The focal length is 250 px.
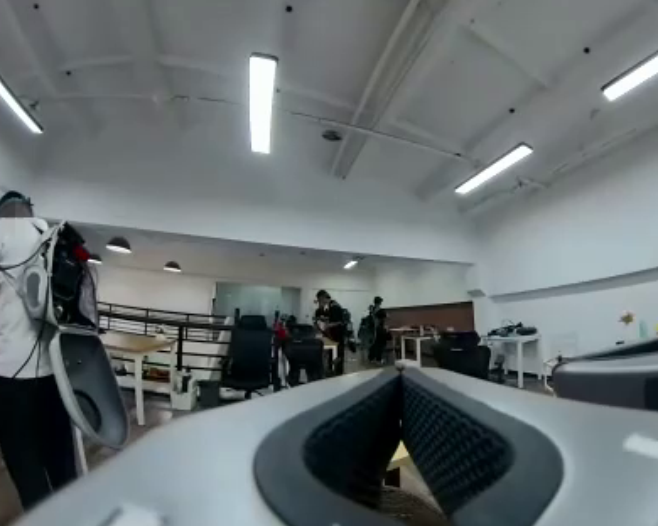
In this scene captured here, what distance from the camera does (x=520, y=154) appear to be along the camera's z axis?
6.760ft

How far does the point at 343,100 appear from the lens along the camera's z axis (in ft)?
9.017

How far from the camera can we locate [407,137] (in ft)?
10.256

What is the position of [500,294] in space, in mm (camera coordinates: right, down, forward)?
(3055, 625, 3899)

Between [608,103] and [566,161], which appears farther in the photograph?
[566,161]

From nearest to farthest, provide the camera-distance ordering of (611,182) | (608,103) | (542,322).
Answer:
1. (608,103)
2. (611,182)
3. (542,322)

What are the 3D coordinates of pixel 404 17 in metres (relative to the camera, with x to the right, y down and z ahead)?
(0.480, -2.018, 1.491)

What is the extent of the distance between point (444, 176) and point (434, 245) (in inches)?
50.20

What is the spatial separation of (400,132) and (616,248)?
3.377 m

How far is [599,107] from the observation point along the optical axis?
5.033 feet

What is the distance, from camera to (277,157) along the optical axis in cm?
395.9

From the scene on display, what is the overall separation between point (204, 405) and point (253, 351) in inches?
36.88

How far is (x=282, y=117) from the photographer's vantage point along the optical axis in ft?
10.249

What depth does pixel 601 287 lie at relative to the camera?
2.190 metres

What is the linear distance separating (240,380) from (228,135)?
3.305 meters

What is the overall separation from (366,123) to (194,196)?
2.614 metres

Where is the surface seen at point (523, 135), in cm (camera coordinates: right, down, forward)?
(245.8, -169.3, 241.7)

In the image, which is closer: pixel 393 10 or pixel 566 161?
pixel 393 10

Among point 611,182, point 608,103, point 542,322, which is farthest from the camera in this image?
point 542,322

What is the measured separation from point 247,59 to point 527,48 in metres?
2.893

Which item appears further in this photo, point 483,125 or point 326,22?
point 483,125

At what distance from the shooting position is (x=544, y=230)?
3.048 meters

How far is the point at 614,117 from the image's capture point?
1522 millimetres
